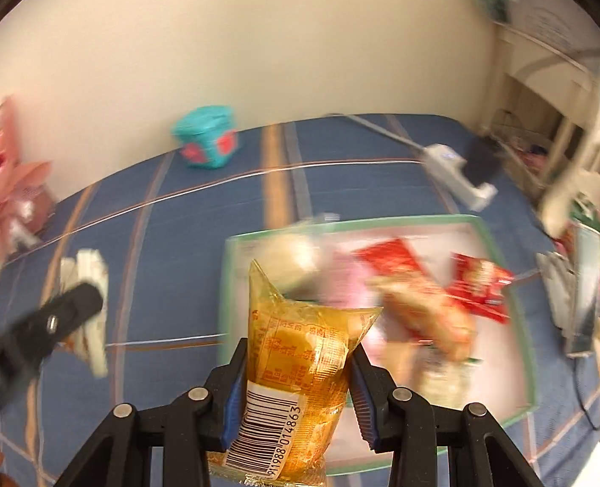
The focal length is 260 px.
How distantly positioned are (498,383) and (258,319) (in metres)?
0.252

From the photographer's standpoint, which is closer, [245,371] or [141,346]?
[245,371]

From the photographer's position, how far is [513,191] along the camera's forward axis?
33.1cm

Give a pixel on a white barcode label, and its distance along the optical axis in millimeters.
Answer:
(266, 429), 83 millimeters

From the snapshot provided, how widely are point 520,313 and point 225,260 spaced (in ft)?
1.086

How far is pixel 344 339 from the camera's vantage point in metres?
0.100

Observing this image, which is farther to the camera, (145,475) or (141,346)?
(141,346)

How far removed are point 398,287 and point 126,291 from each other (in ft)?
1.024

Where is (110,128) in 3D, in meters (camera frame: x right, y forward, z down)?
(-0.374, 0.385, -0.248)

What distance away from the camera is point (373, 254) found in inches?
10.55

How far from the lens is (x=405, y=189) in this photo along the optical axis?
0.334 meters

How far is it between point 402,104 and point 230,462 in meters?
0.590

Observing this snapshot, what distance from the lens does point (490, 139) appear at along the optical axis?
25.3 cm

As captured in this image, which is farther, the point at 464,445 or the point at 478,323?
the point at 478,323

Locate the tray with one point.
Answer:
(484, 359)

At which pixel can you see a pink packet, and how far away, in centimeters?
(347, 282), 20.0 centimeters

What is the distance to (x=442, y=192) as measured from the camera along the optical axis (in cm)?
33.0

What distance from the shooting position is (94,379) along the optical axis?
208mm

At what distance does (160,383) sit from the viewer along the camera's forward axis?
20.9 centimetres

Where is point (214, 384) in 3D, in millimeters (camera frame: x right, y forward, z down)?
(-30, 76, 47)

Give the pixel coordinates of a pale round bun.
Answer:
(287,257)

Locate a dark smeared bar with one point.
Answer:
(37, 329)
